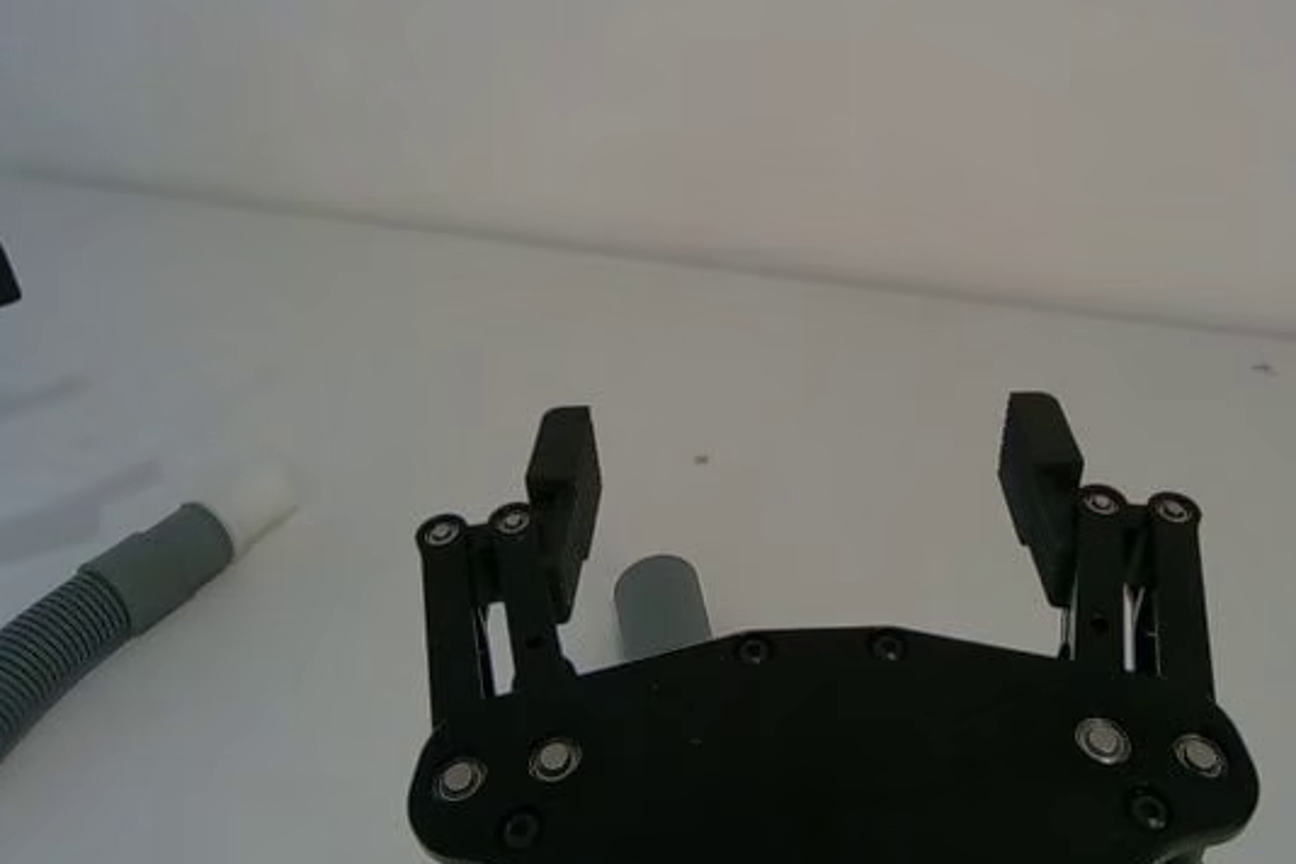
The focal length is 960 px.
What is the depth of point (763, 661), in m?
0.114
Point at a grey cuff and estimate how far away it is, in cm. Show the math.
Pixel: (166, 566)
Edges: (140, 532), (189, 598)
Apparent span = √((189 - 140)² + (598 - 532)²) = 82 px
Real span ≈ 2.7 cm
Depth = focal length × real span / apparent span = 960 × 2.7 / 82 = 31.6 cm
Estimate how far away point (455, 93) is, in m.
0.497
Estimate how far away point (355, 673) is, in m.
0.271
